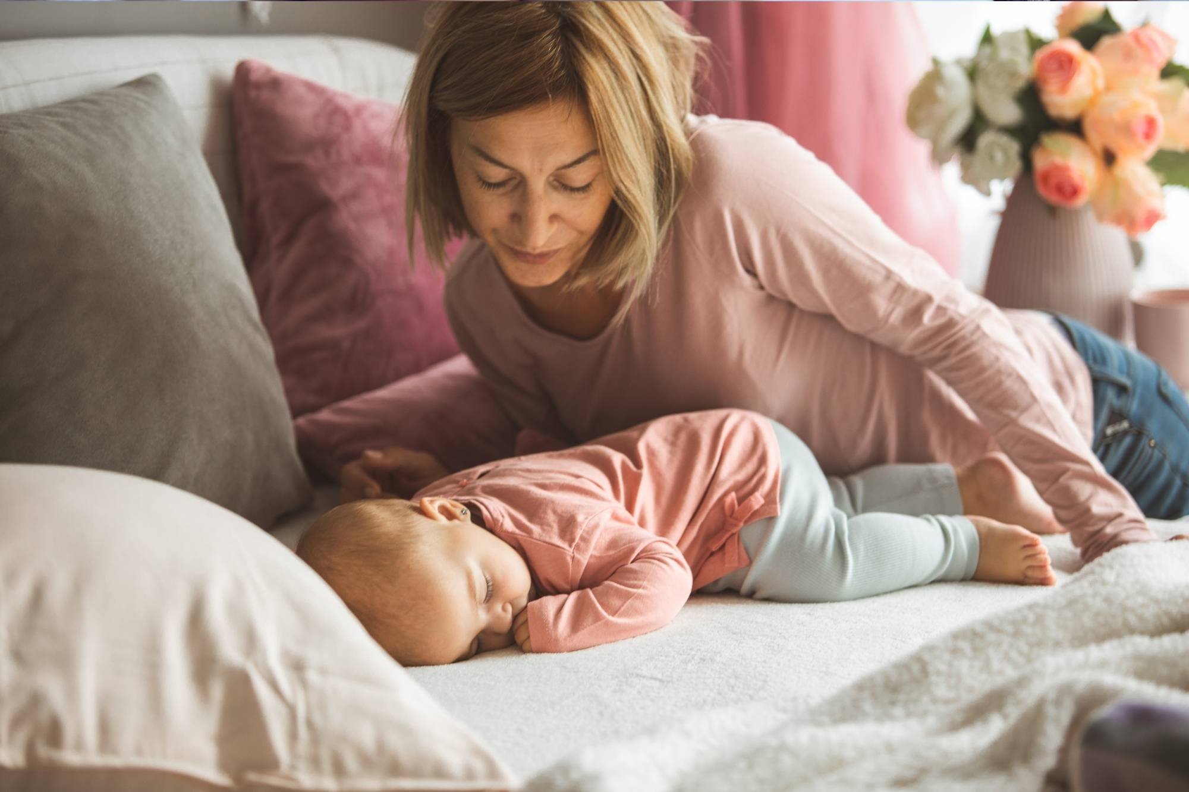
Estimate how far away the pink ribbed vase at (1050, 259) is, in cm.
208.6
